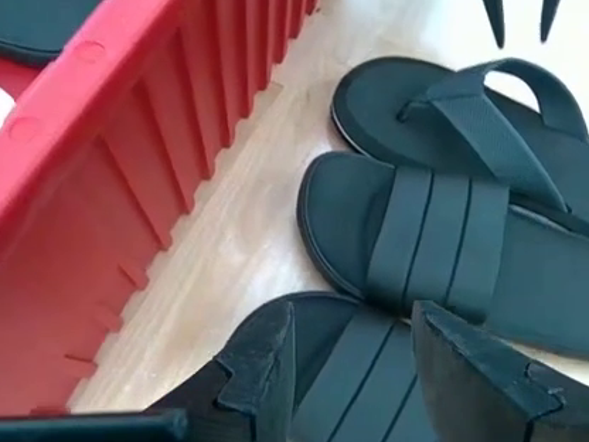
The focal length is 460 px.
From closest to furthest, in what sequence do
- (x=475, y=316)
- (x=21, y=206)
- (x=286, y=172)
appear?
(x=21, y=206) → (x=475, y=316) → (x=286, y=172)

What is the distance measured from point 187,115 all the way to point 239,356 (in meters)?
0.208

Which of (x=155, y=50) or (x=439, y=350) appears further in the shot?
(x=155, y=50)

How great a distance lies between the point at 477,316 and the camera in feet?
0.850

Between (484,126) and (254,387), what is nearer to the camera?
(254,387)

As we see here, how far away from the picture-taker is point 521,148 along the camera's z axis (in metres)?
0.306

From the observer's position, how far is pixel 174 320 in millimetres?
312

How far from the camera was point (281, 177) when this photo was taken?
1.172 feet

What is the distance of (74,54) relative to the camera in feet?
0.482

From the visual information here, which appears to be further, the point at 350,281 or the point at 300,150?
the point at 300,150

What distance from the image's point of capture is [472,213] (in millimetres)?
284

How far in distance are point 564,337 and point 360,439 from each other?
0.154m

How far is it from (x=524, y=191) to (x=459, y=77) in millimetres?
95

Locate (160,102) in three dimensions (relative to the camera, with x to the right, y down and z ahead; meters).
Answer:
(-0.062, -0.055, 0.218)

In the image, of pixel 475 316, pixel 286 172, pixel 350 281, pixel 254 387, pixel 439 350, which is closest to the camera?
pixel 254 387

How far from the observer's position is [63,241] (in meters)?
0.182

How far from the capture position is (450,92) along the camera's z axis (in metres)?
0.323

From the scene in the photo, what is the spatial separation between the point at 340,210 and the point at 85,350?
183 mm

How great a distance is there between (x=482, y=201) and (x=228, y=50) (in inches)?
7.15

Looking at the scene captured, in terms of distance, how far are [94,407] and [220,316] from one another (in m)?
0.096

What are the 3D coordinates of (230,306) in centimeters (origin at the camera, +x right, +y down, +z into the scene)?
(-4.4, 5.9, 31.7)

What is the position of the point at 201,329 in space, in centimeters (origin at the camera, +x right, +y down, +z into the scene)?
(-6.2, 7.3, 31.0)

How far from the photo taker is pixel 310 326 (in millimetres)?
287
